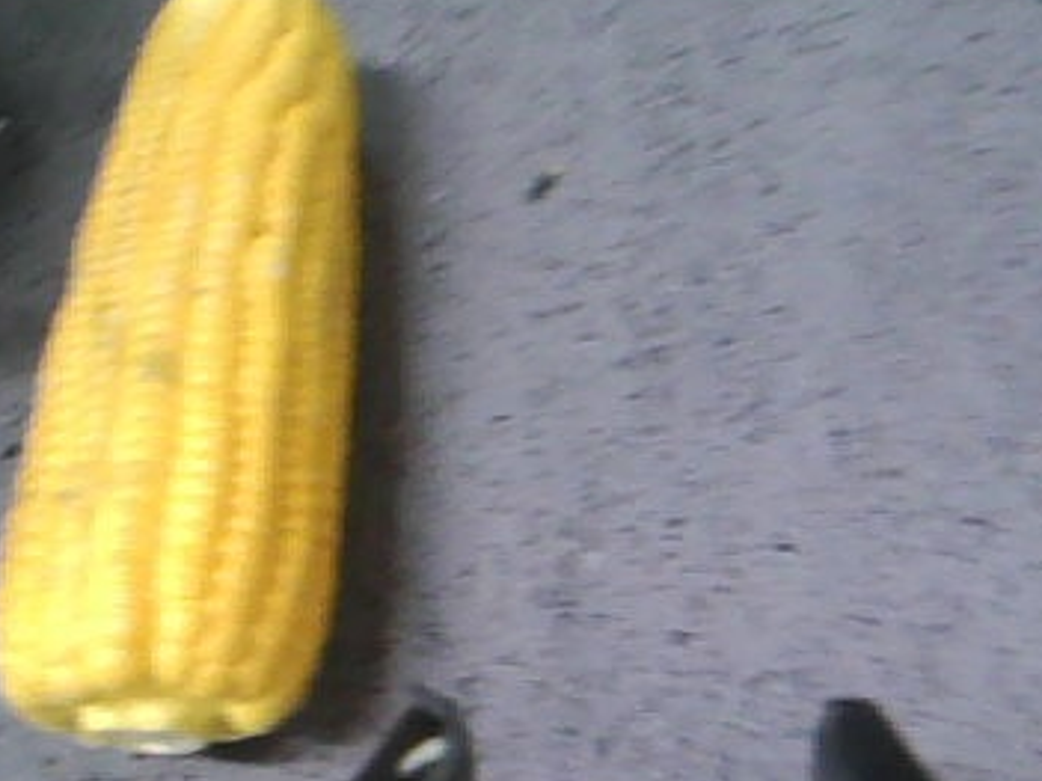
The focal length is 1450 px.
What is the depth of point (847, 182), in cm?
30.6
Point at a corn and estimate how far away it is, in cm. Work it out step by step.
Pixel: (164, 592)
Endpoints: (51, 332), (352, 386)
Size in the image = √((352 − 51)² + (386 − 332)²) = 306 px
Real size ≈ 4.9 cm
Distance = focal length × real size ÷ size in the image = 1450 × 4.9 ÷ 306 = 23.2 cm
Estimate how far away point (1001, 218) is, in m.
0.30
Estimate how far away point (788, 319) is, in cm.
28.9
